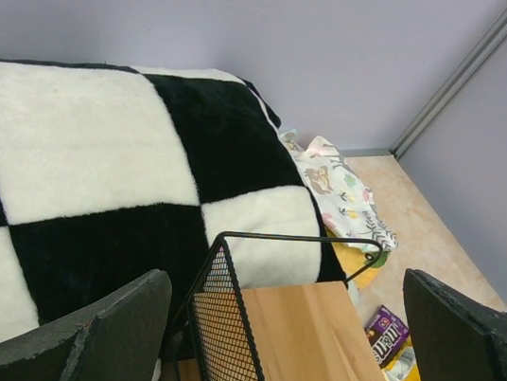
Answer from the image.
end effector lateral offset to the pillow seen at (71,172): left by 16.2 cm
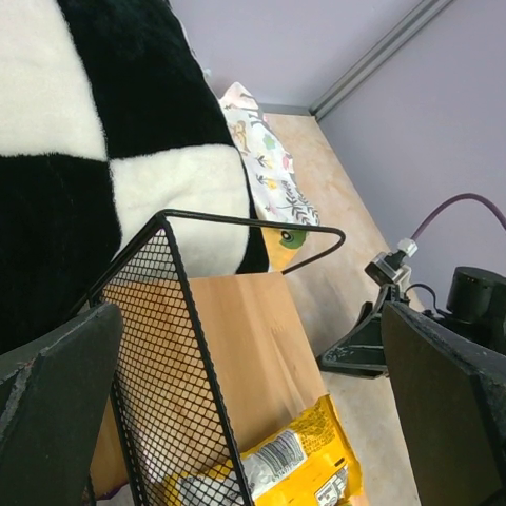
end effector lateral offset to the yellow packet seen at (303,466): right by 3.0 cm
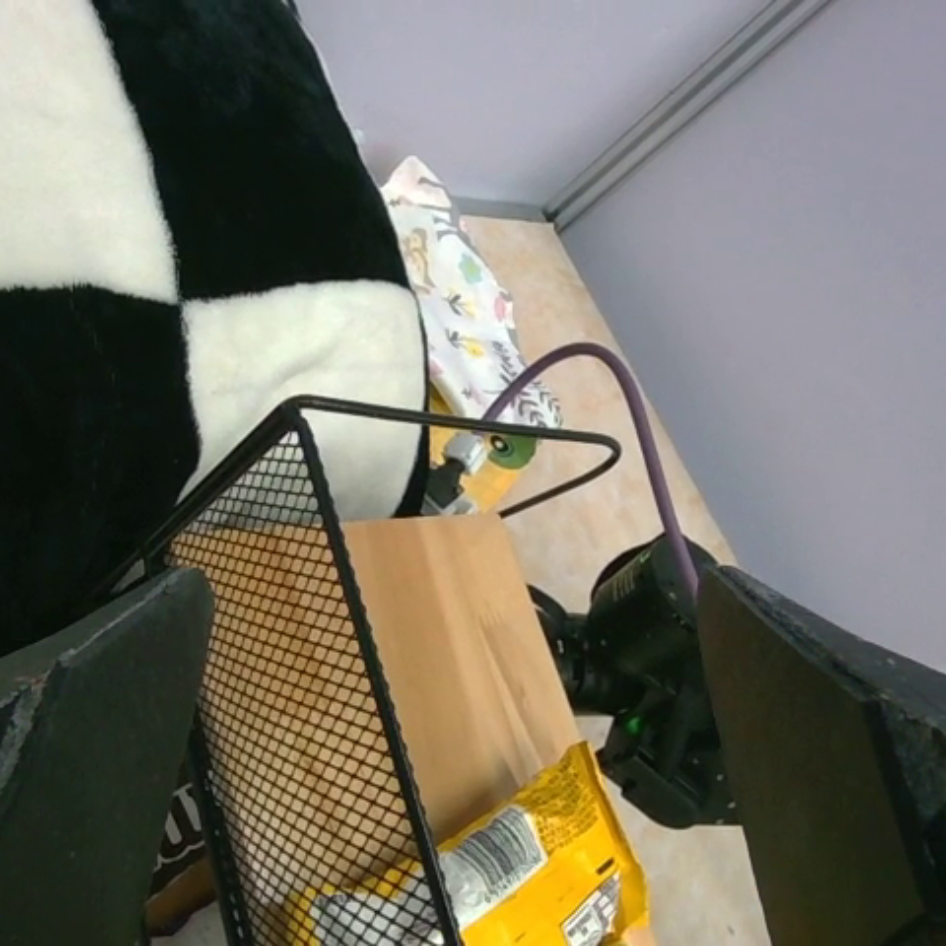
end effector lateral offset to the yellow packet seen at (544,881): right by 2.8 cm
